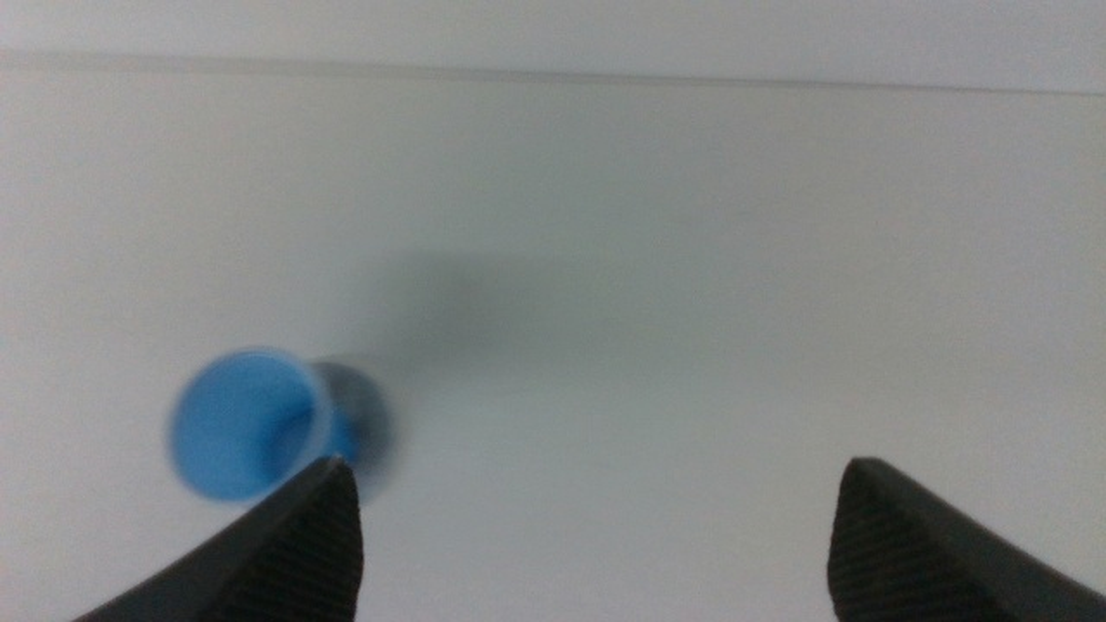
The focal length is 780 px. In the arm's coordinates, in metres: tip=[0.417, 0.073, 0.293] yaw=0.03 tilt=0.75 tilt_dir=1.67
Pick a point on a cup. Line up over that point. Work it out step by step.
Cup: at (247, 425)
Spot straight below the gripper: (605, 607)
Gap right in the image ≈ -0.175 m
Gap up in the image ≈ 0.083 m
Image right, in the arm's axes = (cos(yaw), sin(yaw)) = (cos(0.03), sin(0.03)) = (1.000, 0.030)
Image up, in the arm's axes = (-sin(yaw), cos(yaw)) = (-0.030, 1.000)
Move = gap right × image right + gap up × image up = -0.175 × (1.000, 0.030) + 0.083 × (-0.030, 1.000) = (-0.177, 0.078) m
Goal = tip + move = (0.417, 0.073) + (-0.177, 0.078) = (0.240, 0.151) m
Length of the move = √((-0.177)² + 0.078²) = 0.193 m
Lined up before moving (within 0.02 m)? 0.193 ≥ 0.02, so no
